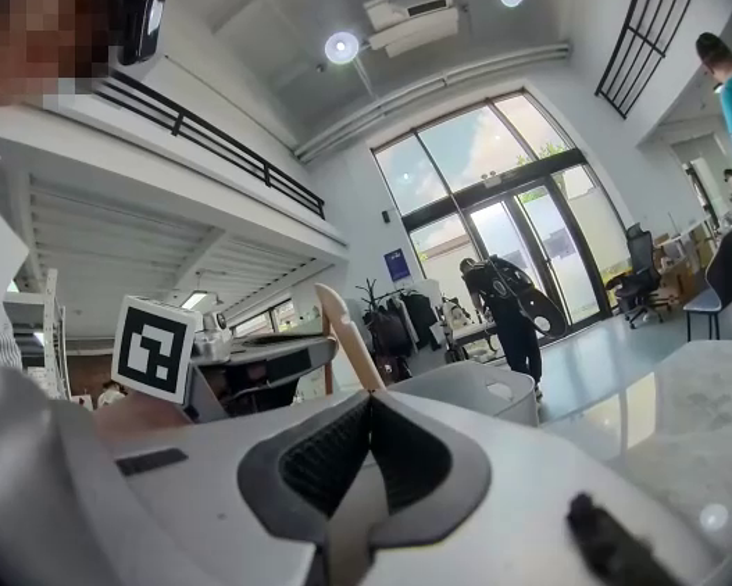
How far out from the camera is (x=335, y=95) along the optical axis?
3367 mm

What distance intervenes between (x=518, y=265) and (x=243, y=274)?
14.740 ft

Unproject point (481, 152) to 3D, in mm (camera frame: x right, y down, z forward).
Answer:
(2058, -2524, 3029)

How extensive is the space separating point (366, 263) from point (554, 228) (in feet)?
10.306

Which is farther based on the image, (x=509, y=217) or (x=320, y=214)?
(x=320, y=214)

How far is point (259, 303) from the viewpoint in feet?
14.431

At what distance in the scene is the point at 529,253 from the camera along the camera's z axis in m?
2.695

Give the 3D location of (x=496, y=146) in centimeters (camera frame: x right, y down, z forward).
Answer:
(233.9, -263.1, 291.9)

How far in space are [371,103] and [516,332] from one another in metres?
4.250

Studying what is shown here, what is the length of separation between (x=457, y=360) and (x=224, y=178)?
10.471 feet

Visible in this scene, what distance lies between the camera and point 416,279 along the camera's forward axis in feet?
10.104

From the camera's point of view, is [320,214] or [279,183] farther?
[320,214]

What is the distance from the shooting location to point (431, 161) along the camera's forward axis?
132.00 inches

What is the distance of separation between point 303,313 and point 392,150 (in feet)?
12.052

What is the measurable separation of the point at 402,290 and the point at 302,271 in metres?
1.981

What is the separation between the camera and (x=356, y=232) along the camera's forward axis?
354.8cm

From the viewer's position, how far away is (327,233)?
3.049 metres

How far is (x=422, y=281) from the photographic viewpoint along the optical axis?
2893 millimetres

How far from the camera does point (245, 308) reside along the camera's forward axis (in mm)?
4521

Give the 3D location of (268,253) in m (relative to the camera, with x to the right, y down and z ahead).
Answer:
(-1.466, -0.591, 2.974)

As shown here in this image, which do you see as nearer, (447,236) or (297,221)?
(297,221)
